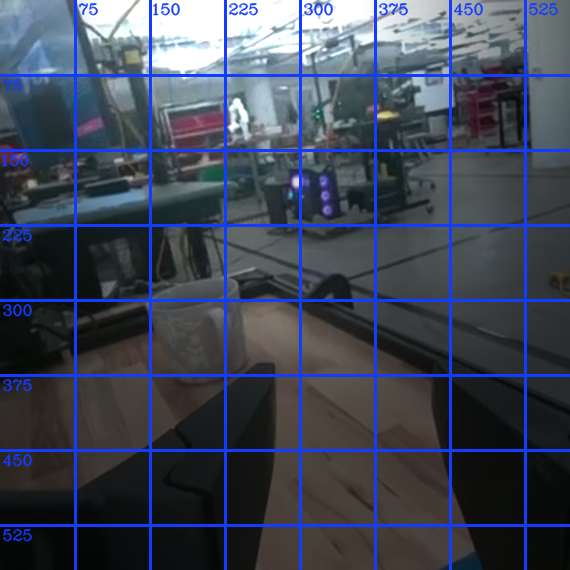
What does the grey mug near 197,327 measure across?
9 cm.
